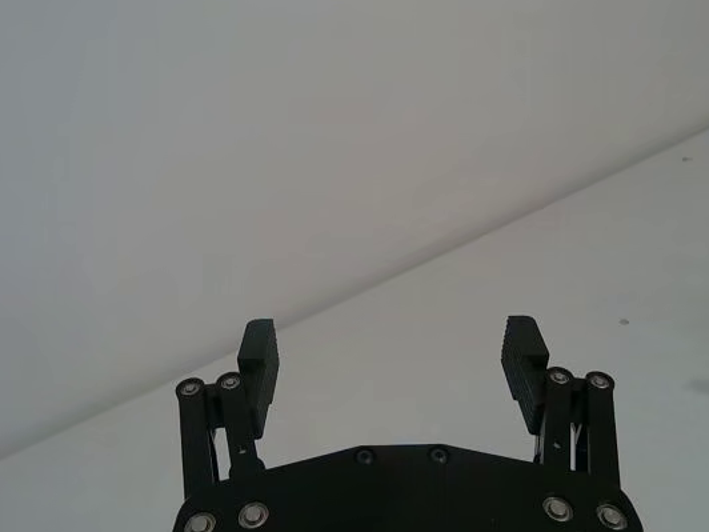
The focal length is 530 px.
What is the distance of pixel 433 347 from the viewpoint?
0.393 meters

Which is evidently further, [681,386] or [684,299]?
[684,299]

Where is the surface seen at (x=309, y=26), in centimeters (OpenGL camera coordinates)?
(-3.2, 17.2, -37.9)

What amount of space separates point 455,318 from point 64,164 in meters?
0.300

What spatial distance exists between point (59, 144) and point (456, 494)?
0.341 m

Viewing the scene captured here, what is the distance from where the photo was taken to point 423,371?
374mm

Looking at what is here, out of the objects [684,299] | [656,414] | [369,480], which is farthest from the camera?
[684,299]

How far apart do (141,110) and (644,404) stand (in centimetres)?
36.7

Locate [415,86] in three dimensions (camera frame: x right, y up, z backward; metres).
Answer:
(0.050, 0.148, -0.432)

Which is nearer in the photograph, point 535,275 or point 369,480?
point 369,480

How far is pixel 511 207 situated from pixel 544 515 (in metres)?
0.460

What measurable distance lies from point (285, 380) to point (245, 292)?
0.085 meters

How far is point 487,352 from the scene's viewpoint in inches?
14.75

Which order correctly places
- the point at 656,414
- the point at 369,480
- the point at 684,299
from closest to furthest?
the point at 369,480, the point at 656,414, the point at 684,299

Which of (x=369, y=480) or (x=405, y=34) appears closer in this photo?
(x=369, y=480)

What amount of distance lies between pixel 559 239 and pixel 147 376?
383 millimetres

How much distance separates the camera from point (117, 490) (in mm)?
345

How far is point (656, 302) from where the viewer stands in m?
0.377

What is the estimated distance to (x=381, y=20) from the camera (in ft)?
1.305

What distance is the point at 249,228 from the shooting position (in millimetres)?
421

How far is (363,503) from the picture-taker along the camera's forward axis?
0.105m

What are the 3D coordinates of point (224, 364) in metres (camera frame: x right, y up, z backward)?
(-0.109, -0.083, -0.445)

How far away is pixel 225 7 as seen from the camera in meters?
0.352
